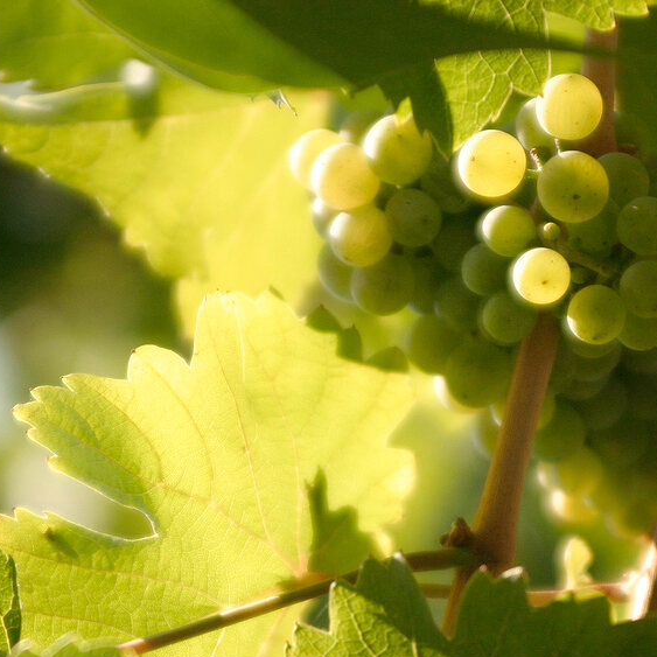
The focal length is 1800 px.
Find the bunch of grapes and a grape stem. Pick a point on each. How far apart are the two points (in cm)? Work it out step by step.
Bunch of grapes: at (517, 275), depth ~ 37.8 cm
Grape stem: at (529, 383), depth ~ 39.3 cm
Gap in the image plane ~ 2.3 cm
Depth gap = 39.3 - 37.8 = 1.5 cm
Straight-line distance = sqrt(gap in the image plane**2 + depth gap**2) = sqrt(2.3**2 + 1.5**2) = 2.7 cm
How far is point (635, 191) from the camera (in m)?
0.383
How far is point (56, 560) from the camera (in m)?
0.397
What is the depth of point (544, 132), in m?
0.386
